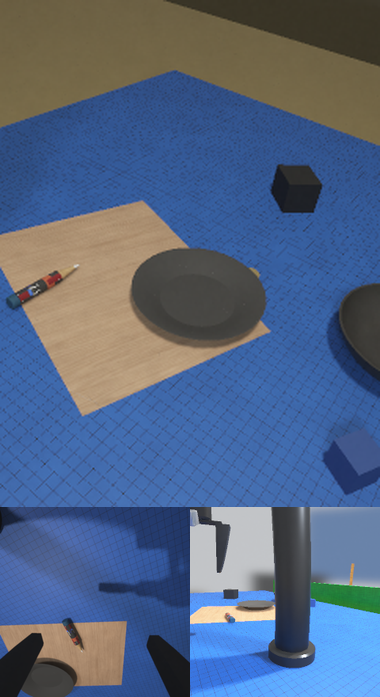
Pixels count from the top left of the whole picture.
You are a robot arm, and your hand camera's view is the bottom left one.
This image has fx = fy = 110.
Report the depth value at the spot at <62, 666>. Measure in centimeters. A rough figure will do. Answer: Roughly 34 cm.
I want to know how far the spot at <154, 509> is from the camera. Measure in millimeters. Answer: Roughly 187 mm.
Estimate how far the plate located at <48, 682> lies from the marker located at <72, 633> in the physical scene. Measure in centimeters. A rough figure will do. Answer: Roughly 23 cm.
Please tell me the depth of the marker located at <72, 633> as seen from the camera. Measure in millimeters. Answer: Roughly 271 mm.
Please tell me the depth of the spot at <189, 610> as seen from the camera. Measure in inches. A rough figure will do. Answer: Roughly 10 in.
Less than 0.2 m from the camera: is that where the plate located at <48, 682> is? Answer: No.
